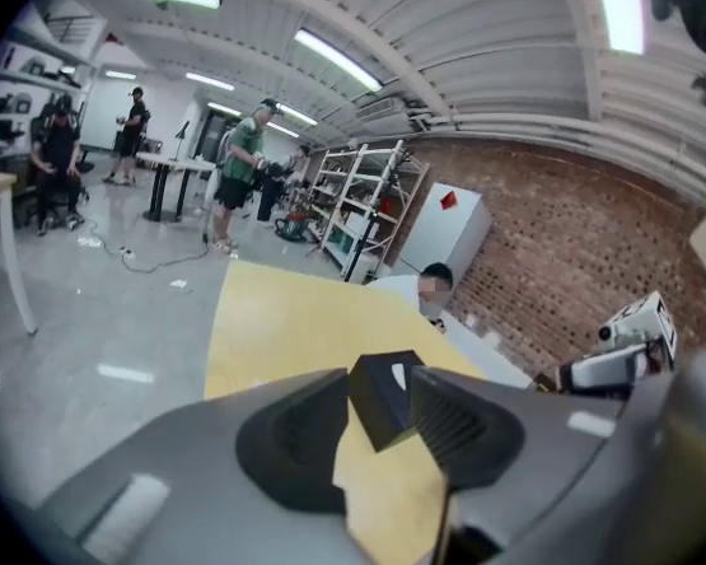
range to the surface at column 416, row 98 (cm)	209
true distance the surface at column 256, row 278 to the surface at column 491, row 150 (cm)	277
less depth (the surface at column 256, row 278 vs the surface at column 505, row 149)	surface at column 256, row 278
